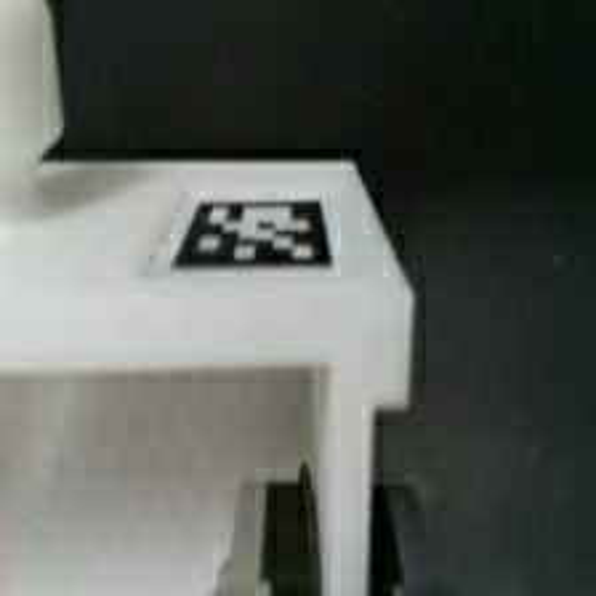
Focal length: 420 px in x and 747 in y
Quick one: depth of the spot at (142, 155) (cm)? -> 9.4
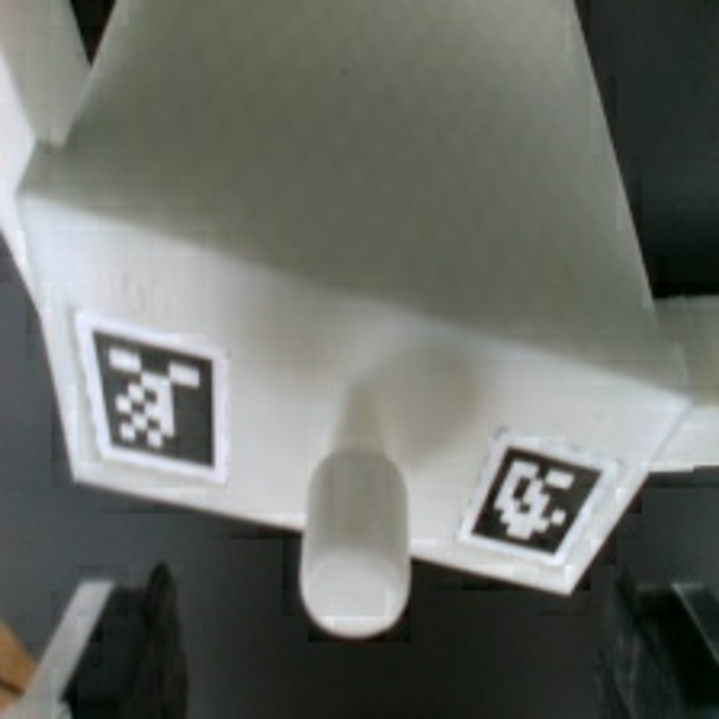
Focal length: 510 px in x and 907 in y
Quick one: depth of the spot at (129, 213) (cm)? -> 8.1
